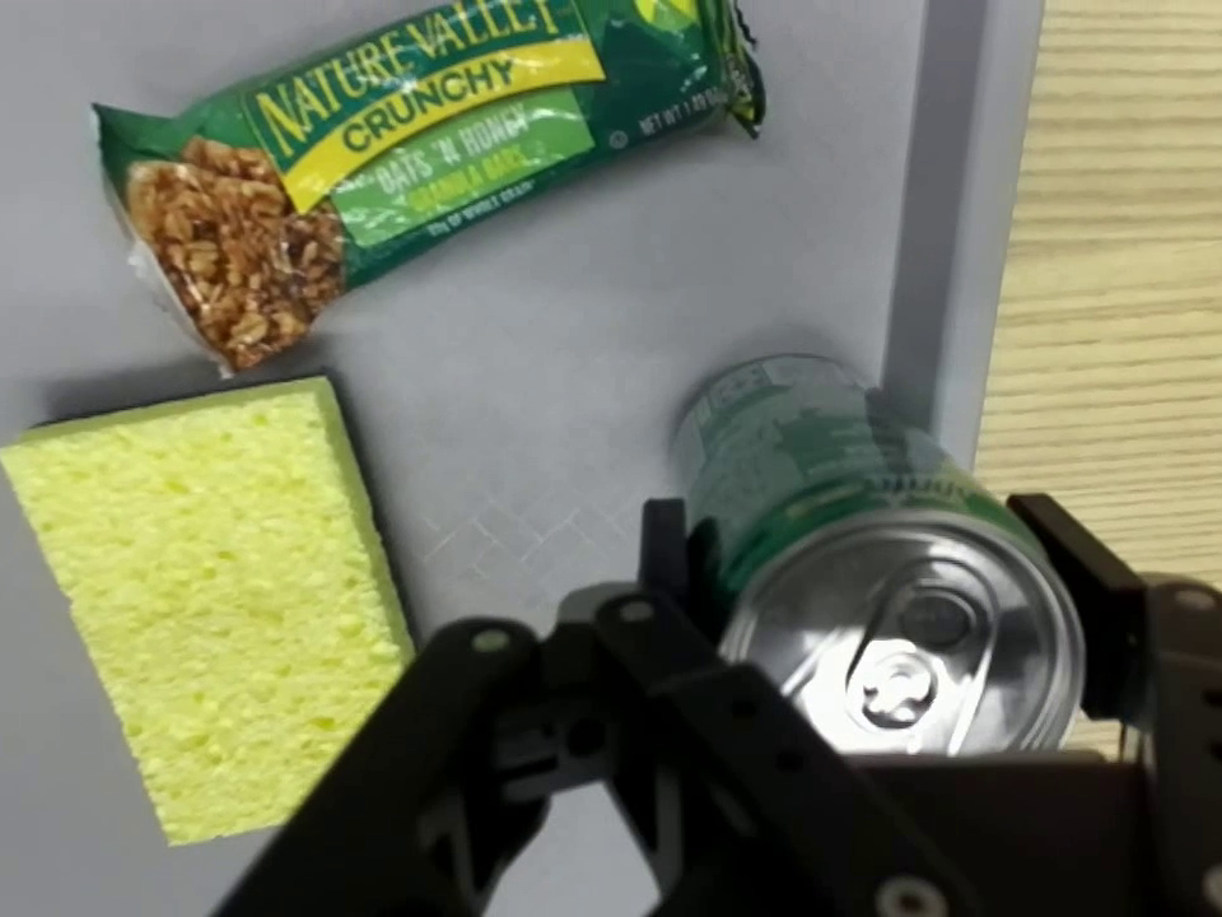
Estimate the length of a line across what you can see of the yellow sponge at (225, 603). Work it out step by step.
True span ≈ 7.3 cm
Edge pixels: (86, 650), (385, 550)
Span in the image = √((385 − 86)² + (650 − 550)²) = 315 px
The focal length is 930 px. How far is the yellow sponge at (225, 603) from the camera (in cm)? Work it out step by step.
Distance = focal length × true span / span in the image = 930 × 7.3 / 315 = 21.6 cm
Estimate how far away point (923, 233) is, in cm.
21.3
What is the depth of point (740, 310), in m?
0.22
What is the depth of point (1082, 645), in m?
0.14
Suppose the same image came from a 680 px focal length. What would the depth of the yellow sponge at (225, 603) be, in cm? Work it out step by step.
Distance = focal length × true span / span in the image = 680 × 7.3 / 315 = 15.8 cm
